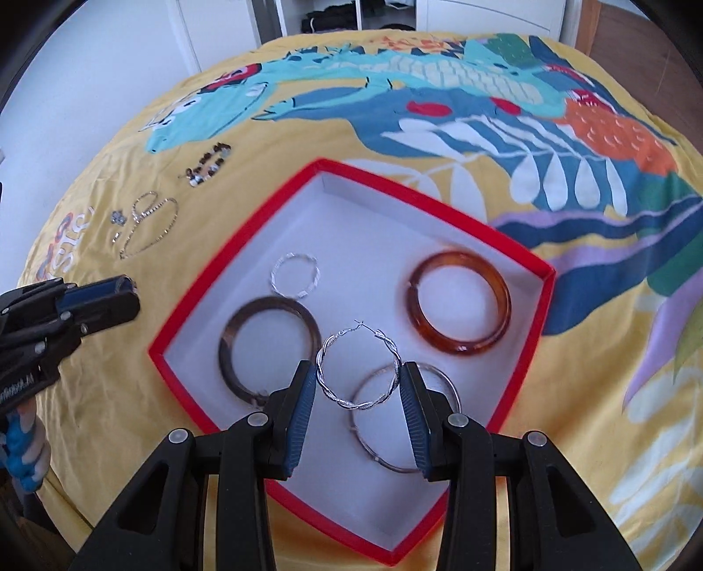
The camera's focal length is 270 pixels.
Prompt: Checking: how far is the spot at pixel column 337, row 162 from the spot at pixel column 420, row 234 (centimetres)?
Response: 8.8 cm

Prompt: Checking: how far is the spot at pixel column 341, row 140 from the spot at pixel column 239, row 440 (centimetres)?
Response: 29.6 cm

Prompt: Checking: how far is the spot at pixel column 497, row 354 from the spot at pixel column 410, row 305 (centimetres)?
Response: 6.8 cm

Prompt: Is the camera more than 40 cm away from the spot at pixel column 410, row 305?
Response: No

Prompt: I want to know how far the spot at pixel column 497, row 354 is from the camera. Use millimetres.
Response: 159 mm

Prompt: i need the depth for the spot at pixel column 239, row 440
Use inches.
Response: 2.6 in

